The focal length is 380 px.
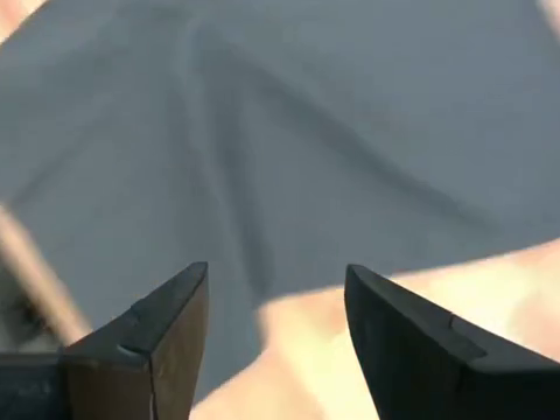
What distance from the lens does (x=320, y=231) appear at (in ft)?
1.30

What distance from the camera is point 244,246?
40.0 centimetres

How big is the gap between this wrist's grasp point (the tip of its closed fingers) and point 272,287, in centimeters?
29.3

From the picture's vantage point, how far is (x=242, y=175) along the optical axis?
404 millimetres

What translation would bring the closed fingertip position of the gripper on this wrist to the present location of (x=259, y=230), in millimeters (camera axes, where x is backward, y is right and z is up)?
(-290, -23, -2)

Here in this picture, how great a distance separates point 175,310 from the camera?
0.07 meters

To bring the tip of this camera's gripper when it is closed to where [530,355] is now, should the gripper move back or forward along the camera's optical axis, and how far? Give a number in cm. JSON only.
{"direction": "back", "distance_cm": 4.4}

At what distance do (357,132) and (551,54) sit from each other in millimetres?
198

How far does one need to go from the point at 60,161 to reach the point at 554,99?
1.718 feet

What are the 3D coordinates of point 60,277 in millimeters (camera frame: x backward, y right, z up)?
(-412, -252, -77)

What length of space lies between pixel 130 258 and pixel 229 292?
118 mm

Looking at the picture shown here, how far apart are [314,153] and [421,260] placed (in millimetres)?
152

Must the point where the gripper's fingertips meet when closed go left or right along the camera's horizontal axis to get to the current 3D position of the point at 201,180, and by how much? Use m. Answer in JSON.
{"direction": "left", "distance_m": 0.087}

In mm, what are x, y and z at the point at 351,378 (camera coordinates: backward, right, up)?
(-386, 71, -169)

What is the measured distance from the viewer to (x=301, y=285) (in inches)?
15.52

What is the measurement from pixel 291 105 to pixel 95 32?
249 millimetres

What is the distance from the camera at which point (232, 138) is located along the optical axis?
0.41 m

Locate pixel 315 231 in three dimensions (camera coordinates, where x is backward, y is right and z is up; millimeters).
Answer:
(-396, 36, -22)

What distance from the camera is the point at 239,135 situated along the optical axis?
40.7 cm

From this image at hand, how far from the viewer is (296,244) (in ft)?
1.30

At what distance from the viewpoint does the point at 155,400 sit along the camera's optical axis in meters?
0.06

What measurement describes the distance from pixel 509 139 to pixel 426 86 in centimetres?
9.4
